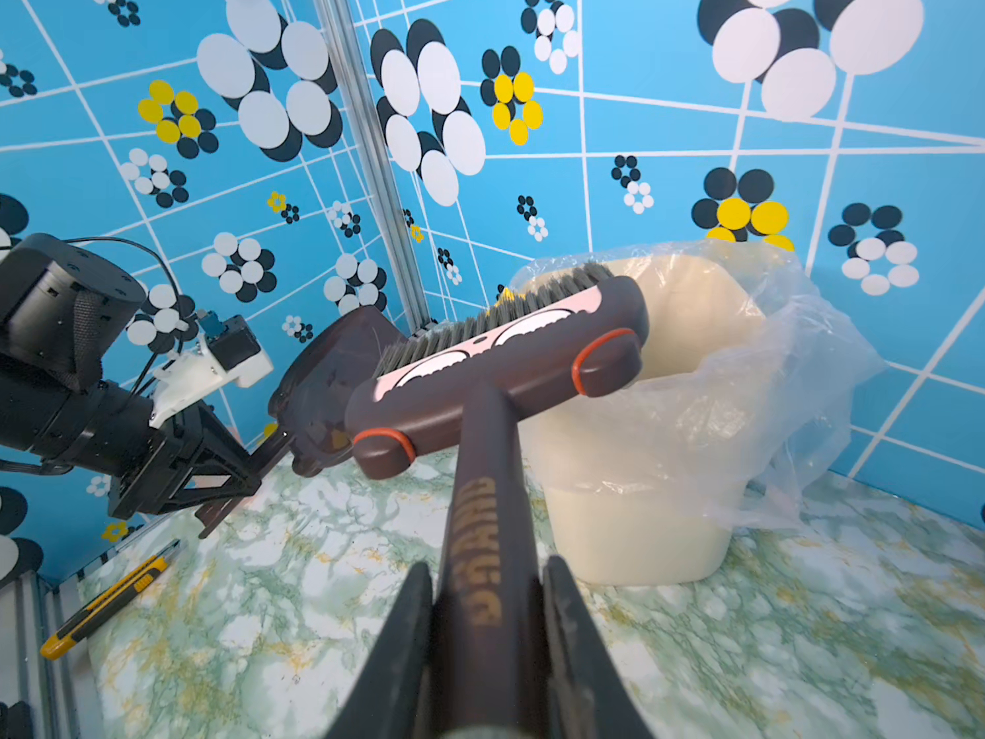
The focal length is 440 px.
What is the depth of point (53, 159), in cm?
54.7
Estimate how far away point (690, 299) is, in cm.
45.3
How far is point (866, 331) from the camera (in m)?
0.450
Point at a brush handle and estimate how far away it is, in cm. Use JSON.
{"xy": [490, 663], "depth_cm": 6.7}
